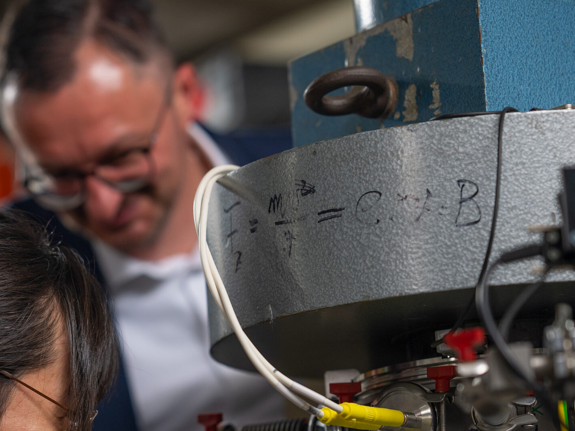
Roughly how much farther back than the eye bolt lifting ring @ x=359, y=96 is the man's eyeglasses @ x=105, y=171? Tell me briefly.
It's 42.3 centimetres deeper.
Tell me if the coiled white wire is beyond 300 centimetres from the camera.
no
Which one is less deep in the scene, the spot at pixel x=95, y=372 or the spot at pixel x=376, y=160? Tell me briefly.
Going with the spot at pixel x=376, y=160.
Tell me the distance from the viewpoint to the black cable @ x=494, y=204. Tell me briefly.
Depth: 103.4 centimetres.
